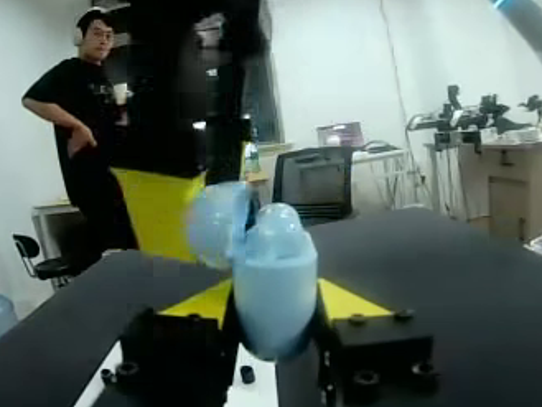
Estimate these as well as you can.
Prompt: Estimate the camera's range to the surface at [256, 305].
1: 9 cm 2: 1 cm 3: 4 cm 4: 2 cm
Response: 1

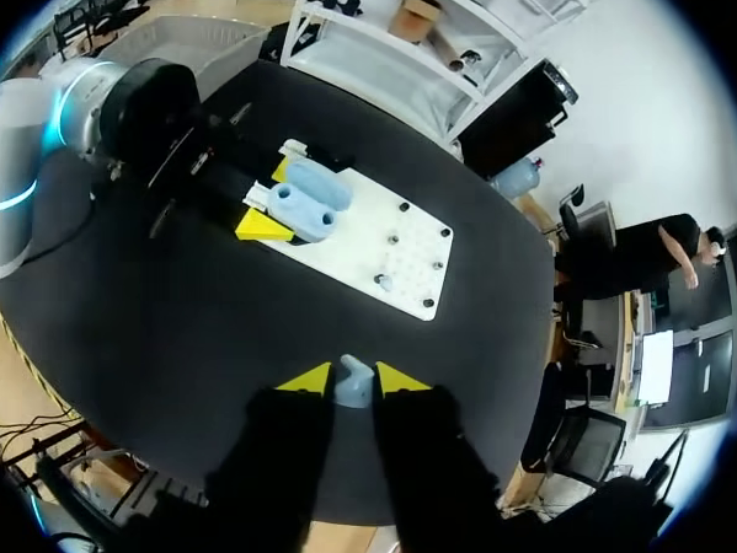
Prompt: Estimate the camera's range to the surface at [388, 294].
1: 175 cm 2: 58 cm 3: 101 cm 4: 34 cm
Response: 4

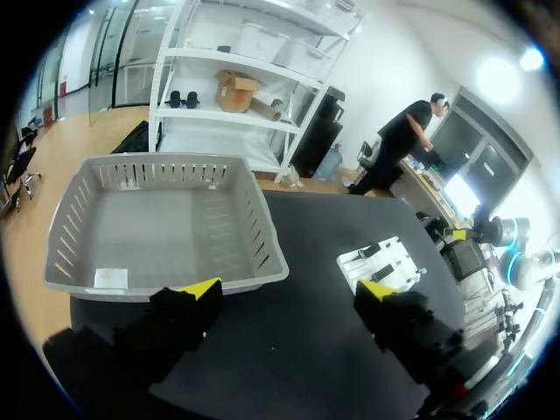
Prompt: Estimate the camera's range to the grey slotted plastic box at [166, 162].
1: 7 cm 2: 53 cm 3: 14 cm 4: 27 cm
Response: 4

